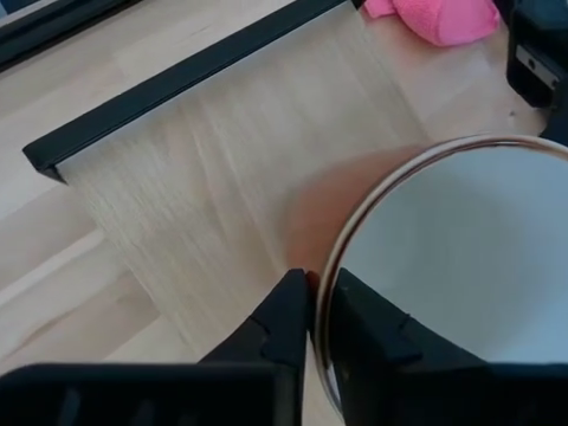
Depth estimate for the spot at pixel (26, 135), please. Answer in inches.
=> Maybe 12.0 inches.
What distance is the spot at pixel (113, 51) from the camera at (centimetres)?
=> Roughly 32.6 centimetres.
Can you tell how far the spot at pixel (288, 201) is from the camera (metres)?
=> Looks like 0.223 metres.
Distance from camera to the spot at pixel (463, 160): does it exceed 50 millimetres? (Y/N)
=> Y
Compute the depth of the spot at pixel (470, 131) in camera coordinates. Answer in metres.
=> That's 0.445 metres.
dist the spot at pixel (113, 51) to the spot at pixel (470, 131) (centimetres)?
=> Roughly 38.3 centimetres.
